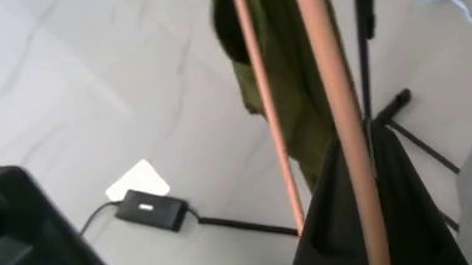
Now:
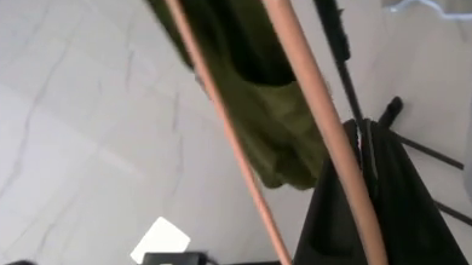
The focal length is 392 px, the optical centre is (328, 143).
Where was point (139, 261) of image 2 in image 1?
[119, 198]
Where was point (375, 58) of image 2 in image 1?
[393, 46]
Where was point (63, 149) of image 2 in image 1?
[63, 70]
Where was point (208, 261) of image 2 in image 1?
[189, 211]
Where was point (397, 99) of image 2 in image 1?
[406, 91]
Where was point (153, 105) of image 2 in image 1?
[162, 46]
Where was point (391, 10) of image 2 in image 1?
[419, 2]
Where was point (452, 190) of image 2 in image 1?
[442, 191]
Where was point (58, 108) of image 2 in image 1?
[65, 28]
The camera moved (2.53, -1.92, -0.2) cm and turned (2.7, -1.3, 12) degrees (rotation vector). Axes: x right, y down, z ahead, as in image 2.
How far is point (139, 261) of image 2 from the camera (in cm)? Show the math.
In image 1: (119, 198)
Lens distortion: small
With the camera's turn undone = (119, 198) rotated by (-2.7, 1.3, -12) degrees = (146, 258)
Parallax in x = 146 − 139 = 7 px, too small to triangulate
Estimated depth ≈ 127.4 cm
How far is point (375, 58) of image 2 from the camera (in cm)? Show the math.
In image 1: (393, 46)
Lens distortion: small
With the camera's turn undone = (393, 46) rotated by (-2.7, 1.3, -12) degrees = (382, 53)
Parallax in x = 382 − 375 = 7 px, too small to triangulate
Estimated depth ≈ 146.6 cm
